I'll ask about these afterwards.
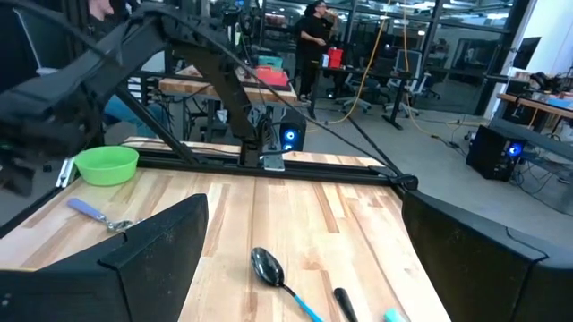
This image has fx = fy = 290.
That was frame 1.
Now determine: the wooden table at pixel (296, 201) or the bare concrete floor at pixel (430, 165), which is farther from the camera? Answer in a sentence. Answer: Comparing how far the wooden table at pixel (296, 201) and the bare concrete floor at pixel (430, 165) are from the camera, the farther is the bare concrete floor.
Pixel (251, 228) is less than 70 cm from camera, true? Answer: yep
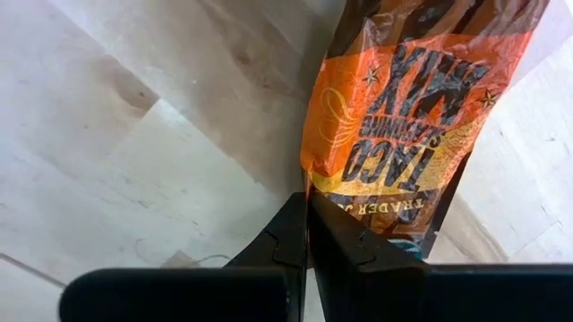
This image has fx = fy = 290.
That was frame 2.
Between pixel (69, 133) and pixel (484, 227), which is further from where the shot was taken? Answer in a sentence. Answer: From the camera's viewpoint, the farther of pixel (484, 227) and pixel (69, 133) is pixel (484, 227).
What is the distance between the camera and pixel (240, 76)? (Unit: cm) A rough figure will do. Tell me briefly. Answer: Pixel (240, 76) is at a depth of 10 cm.
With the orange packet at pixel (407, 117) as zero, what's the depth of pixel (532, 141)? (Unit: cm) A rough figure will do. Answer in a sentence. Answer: Pixel (532, 141) is more remote from the camera than the orange packet at pixel (407, 117) by 3 cm.
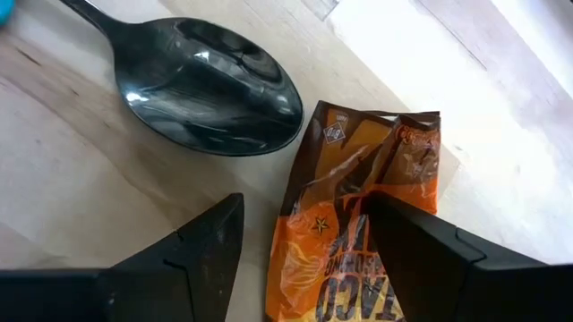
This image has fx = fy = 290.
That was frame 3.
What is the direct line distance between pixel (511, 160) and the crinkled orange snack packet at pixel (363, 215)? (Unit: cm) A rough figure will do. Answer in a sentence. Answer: Going straight from pixel (511, 160) to the crinkled orange snack packet at pixel (363, 215) covers 11 cm.
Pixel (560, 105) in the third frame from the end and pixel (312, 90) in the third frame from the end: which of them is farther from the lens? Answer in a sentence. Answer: As for pixel (560, 105) in the third frame from the end and pixel (312, 90) in the third frame from the end, the farther away is pixel (312, 90) in the third frame from the end.
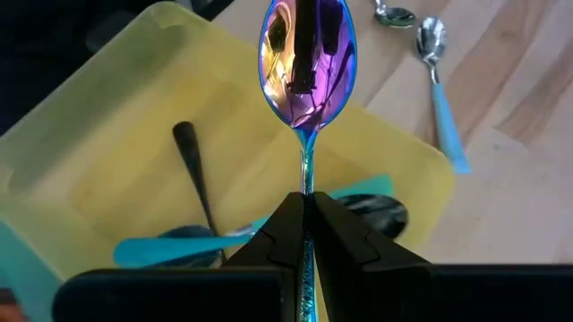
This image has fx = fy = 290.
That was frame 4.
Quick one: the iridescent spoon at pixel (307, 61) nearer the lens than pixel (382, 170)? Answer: yep
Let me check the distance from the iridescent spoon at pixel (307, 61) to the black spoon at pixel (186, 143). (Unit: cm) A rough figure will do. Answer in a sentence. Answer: The distance of the iridescent spoon at pixel (307, 61) from the black spoon at pixel (186, 143) is about 19 cm.
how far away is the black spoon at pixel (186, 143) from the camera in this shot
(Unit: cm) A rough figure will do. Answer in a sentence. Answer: From the viewpoint of this photo, the black spoon at pixel (186, 143) is 25 cm away.
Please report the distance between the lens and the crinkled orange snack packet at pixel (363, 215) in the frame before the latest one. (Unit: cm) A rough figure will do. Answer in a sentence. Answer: Looking through the camera, the crinkled orange snack packet at pixel (363, 215) in the frame before the latest one is about 10 cm away.
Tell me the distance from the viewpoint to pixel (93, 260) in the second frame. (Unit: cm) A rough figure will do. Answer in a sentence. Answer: Pixel (93, 260) in the second frame is at a depth of 12 cm.
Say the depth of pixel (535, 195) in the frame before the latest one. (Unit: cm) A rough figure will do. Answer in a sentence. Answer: The scene depth at pixel (535, 195) in the frame before the latest one is 16 cm.
